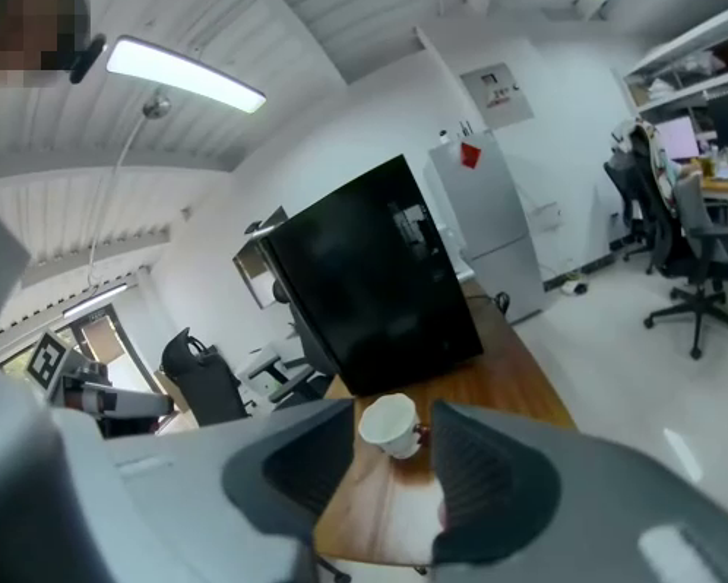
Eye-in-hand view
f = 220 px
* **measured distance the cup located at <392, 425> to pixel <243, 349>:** 3.6 m
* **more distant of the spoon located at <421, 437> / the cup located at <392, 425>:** the cup
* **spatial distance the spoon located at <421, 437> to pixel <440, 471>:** 0.3 m
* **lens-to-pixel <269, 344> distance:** 3.0 m
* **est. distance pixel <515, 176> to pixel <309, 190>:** 2.0 m
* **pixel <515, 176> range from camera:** 1.5 m
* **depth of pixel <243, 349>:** 3.3 m
